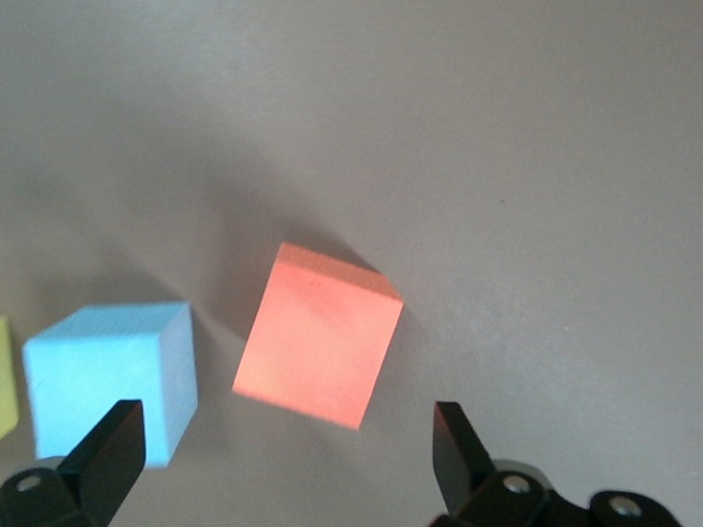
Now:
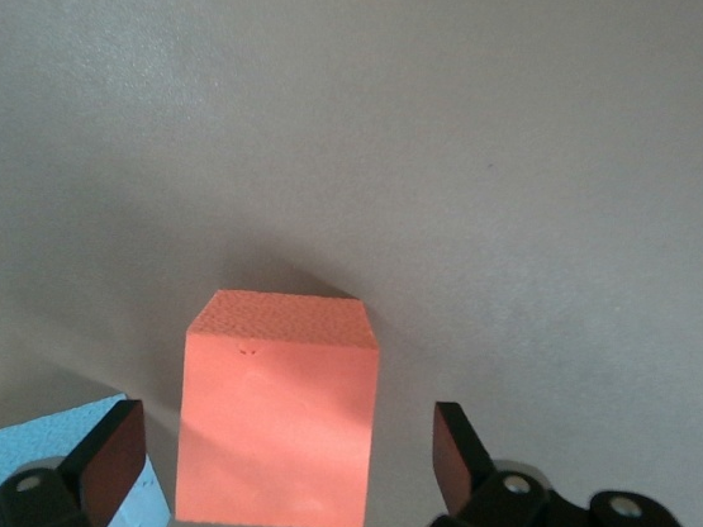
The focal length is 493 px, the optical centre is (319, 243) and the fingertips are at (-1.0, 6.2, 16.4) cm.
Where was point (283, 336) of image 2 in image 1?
[341, 279]
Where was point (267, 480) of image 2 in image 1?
[304, 376]
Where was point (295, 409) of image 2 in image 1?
[336, 331]
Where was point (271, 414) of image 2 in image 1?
[319, 330]
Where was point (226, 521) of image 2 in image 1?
[266, 399]
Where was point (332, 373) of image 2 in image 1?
[367, 312]
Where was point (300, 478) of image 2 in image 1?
[327, 379]
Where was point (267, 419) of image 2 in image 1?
[315, 333]
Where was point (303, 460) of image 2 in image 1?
[332, 368]
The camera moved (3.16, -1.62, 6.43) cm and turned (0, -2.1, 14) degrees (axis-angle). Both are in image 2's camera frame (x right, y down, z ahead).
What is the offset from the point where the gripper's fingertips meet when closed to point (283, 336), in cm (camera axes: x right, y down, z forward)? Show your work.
In image 1: (341, 279)
Lens distortion: small
Without the rotation = (341, 279) rotated by (0, 2.1, -14) degrees = (367, 270)
Shift in x = 367 - 283 = 84 px
Pixels from centre = 367 - 319 = 48 px
Depth = (focal length * move right - pixels from centre * move ahead) / shift = (493 * 3.16 - 48 * 6.43) / 84 = (1557.88 - 308.64) / 84 = 1249.24 / 84 = 14.9 cm
Right of the camera = (x - centre x) * depth / focal length = (283 - 319) * 14.9 / 493 = -1.1 cm
Down from the camera = (y - centre y) * depth / focal length = (336 - 243) * 14.9 / 493 = 2.8 cm
Offset = (right, down, depth) - fingertips = (-1.1, 2.8, 14.9) - (-1.0, 6.2, 16.4) = (-0.1, -3.4, -1.5) cm
Is that point where the fingertips would close? no
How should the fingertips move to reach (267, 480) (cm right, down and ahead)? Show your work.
In image 1: (304, 376)
Lens distortion: small
Without the rotation = (304, 376) rotated by (0, 2.1, -14) degrees = (355, 374)
Shift in y = 374 - 480 = -106 px
Pixels from centre = 374 - 243 = 131 px
Depth = (focal length * move down - pixels from centre * move ahead) / shift = (493 * (-1.62) - 131 * 6.43) / (-106) = (-798.66 - 842.33) / (-106) = -1640.99 / (-106) = 15.5 cm
Right of the camera = (x - centre x) * depth / focal length = (267 - 319) * 15.5 / 493 = -1.6 cm
Down from the camera = (y - centre y) * depth / focal length = (480 - 243) * 15.5 / 493 = 7.5 cm
Offset = (right, down, depth) - fingertips = (-1.6, 7.5, 15.5) - (-1.0, 6.2, 16.4) = (-0.6, 1.3, -0.9) cm
Is that point where the fingertips would close? maybe
